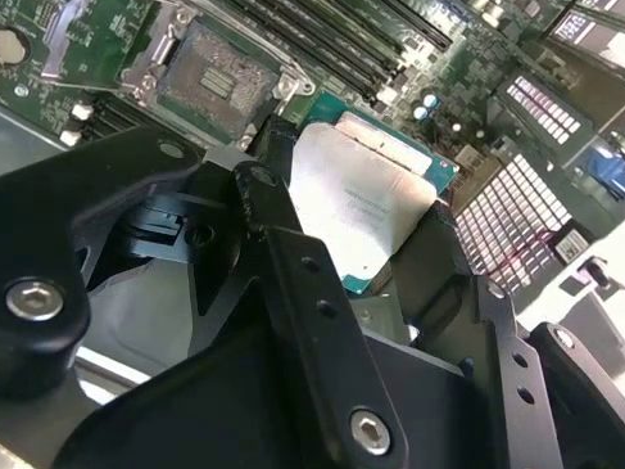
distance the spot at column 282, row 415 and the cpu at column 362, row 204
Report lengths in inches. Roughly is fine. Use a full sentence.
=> Between the spot at column 282, row 415 and the cpu at column 362, row 204, the distance is 3 inches.
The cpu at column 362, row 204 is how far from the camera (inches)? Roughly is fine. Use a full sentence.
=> Relative to the camera, the cpu at column 362, row 204 sits at a depth of 6 inches.
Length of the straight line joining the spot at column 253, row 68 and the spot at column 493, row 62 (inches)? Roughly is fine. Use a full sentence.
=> The Euclidean distance from the spot at column 253, row 68 to the spot at column 493, row 62 measures 6 inches.
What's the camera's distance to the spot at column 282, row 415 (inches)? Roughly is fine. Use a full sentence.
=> The z-distance from the camera to the spot at column 282, row 415 is 3 inches.
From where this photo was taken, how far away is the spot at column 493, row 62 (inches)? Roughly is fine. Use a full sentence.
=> The distance from the camera to the spot at column 493, row 62 is 12 inches.
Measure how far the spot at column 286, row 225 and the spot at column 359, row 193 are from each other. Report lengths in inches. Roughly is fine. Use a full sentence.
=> As the crow flies, the spot at column 286, row 225 to the spot at column 359, row 193 is 2 inches.
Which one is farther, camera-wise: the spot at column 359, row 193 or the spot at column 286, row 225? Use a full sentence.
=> Of the spot at column 359, row 193 and the spot at column 286, row 225, the camera is farther from the spot at column 359, row 193.
